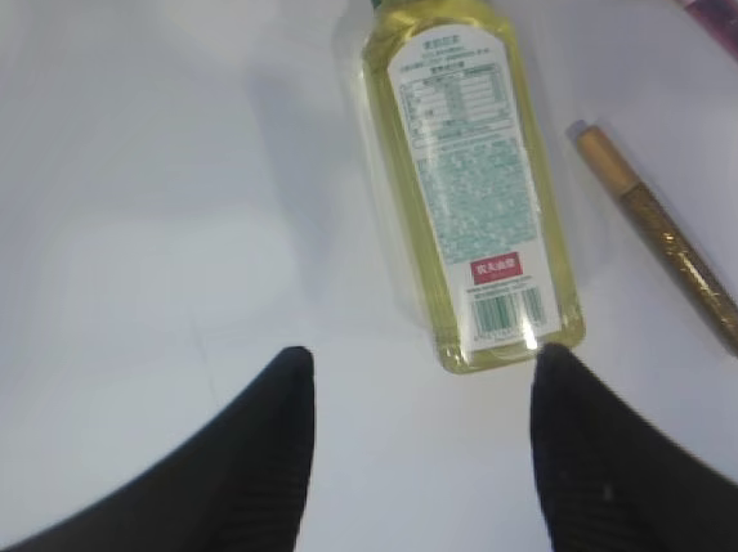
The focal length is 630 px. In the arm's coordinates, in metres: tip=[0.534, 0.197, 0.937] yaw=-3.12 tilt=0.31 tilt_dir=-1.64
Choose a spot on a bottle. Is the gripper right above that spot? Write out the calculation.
Bottle: at (461, 143)
Where the gripper would land: (408, 267)
Gap right in the picture ≈ 0.018 m
Gap up in the picture ≈ 0.054 m
Picture right, in the arm's axes = (cos(yaw), sin(yaw)) = (cos(-3.12), sin(-3.12)) = (-1.000, -0.022)
Picture up, in the arm's axes = (-sin(yaw), cos(yaw)) = (0.022, -1.000)
Move = gap right × picture right + gap up × picture up = 0.018 × (-1.000, -0.022) + 0.054 × (0.022, -1.000) = (-0.017, -0.054) m
New position = tip + move = (0.534, 0.197) + (-0.017, -0.054) = (0.517, 0.143) m
Distance to move = √((-0.017)² + (-0.054)²) = 0.057 m
Lined up (within 0.02 m)? 0.057 ≥ 0.02, so no
